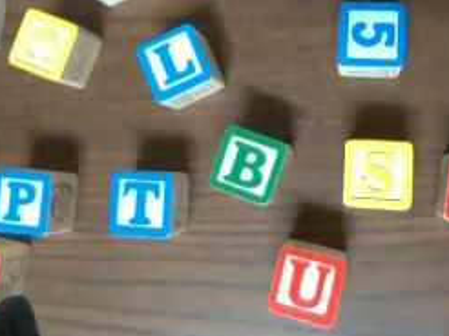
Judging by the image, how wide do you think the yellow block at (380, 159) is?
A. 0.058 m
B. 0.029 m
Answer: B
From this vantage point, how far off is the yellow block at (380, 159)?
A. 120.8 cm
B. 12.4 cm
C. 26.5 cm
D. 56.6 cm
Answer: C
